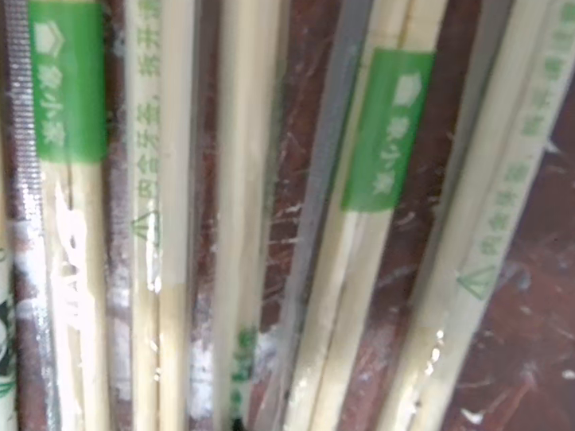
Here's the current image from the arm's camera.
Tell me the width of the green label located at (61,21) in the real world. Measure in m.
0.012 meters.
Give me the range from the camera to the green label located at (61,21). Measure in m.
0.090 meters.
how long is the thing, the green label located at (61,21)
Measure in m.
0.027 meters.
